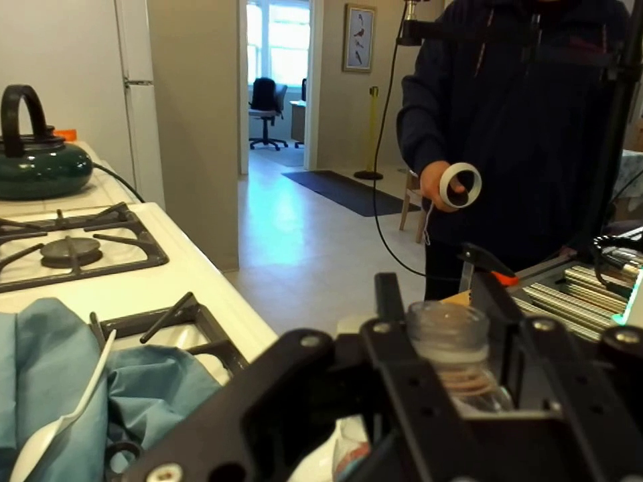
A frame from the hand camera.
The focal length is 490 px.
Guess how far the point at (107, 425) is from the lens.
A: 0.32 metres
B: 0.72 metres
C: 0.48 metres

A

Depth reading at the point at (201, 93)?
A: 0.24 metres
B: 0.53 metres
C: 1.16 metres
D: 2.51 metres

D

Measure the point at (200, 73) to the point at (211, 229), straight line.
A: 0.83 metres
B: 0.56 metres

A

between the point at (211, 229) and the point at (78, 122) which is further from camera
A: the point at (211, 229)
B: the point at (78, 122)

A

What's the distance to the point at (284, 140) from the camera position?
A: 2.53 metres
B: 4.04 metres
C: 1.58 metres
D: 6.45 metres

D

Could you estimate how far the point at (444, 347) is from the camera?
A: 0.03 metres
B: 0.09 metres
C: 0.06 metres
D: 0.15 metres

D

Give me the depth of the point at (200, 73).
A: 1.26 metres
B: 2.48 metres
C: 4.90 metres

B

